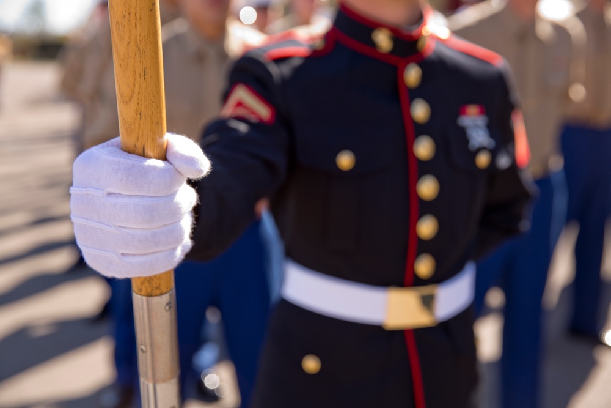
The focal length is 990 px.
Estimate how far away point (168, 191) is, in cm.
93.3
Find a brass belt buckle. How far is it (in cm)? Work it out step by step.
Location: (410, 307)
Edge pixels: (382, 324), (434, 297)
Span in pixels = sqrt((434 - 382)**2 + (324 - 297)**2) = 59 px
Physical span ~ 7.4 cm
Distance = focal length * physical span / span in pixels = 990 * 7.4 / 59 = 124.2 cm
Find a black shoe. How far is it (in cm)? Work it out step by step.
Location: (588, 336)
Edge pixels: (569, 331), (608, 344)
Span in pixels = sqrt((608 - 569)**2 + (344 - 331)**2) = 41 px
Physical span ~ 11.0 cm
Distance = focal length * physical span / span in pixels = 990 * 11.0 / 41 = 265.6 cm
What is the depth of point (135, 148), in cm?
92.3
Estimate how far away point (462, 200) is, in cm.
126.2
